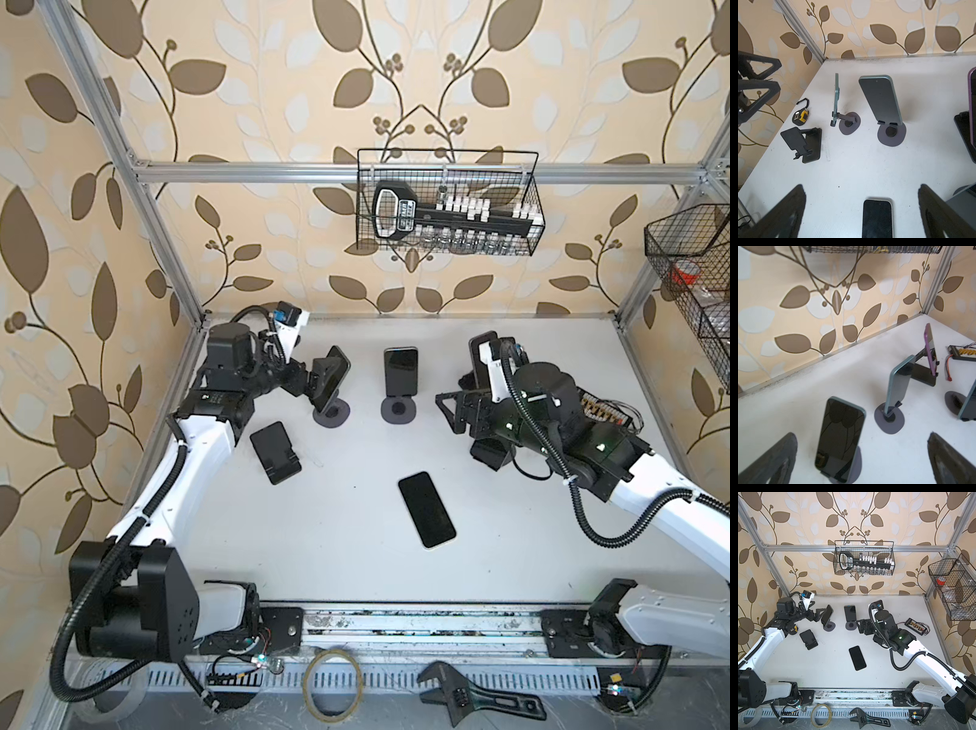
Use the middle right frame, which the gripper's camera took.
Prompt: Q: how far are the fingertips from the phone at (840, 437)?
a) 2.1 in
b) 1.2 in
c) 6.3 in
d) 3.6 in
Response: c)

